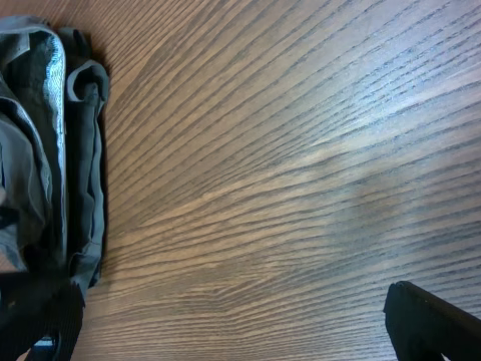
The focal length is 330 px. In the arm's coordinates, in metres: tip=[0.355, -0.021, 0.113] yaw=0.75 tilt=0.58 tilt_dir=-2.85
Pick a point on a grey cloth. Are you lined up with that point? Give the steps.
Grey cloth: at (21, 84)
Spot straight below the gripper: (336, 204)
Gap right in the image ≈ -0.265 m
Gap up in the image ≈ 0.081 m
Image right, in the arm's axes = (cos(yaw), sin(yaw)) = (cos(0.75), sin(0.75)) = (0.732, 0.682)
Image up, in the arm's axes = (-sin(yaw), cos(yaw)) = (-0.682, 0.732)
Move = gap right × image right + gap up × image up = -0.265 × (0.732, 0.682) + 0.081 × (-0.682, 0.732) = (-0.249, -0.121) m
Target = tip + move = (0.355, -0.021) + (-0.249, -0.121) = (0.106, -0.142) m
Distance to move = √((-0.249)² + (-0.121)²) = 0.277 m
Lined up (within 0.02 m)? 0.277 ≥ 0.02, so no
